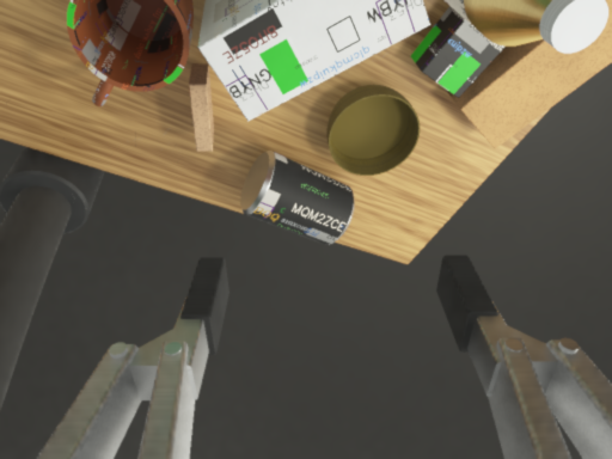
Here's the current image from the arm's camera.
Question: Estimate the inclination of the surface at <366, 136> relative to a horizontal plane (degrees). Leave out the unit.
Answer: 0

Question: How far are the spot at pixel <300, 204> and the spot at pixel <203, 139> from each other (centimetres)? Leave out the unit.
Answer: 11.7

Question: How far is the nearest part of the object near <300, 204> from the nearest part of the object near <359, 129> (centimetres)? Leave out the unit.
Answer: 1.8

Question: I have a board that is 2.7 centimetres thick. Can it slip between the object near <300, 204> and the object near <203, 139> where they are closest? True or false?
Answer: True

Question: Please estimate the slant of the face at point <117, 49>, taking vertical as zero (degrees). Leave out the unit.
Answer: 2

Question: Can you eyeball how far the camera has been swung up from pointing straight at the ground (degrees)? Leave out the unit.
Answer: 43

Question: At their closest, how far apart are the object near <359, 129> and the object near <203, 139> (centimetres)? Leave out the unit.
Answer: 11.7

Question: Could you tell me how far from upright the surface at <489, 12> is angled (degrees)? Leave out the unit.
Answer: 27

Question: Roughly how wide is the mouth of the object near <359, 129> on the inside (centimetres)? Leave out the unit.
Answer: 9.3

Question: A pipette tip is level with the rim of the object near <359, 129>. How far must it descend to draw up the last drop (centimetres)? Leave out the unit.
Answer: 2.7

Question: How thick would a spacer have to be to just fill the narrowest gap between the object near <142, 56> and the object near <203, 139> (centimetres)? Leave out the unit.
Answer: 2.3

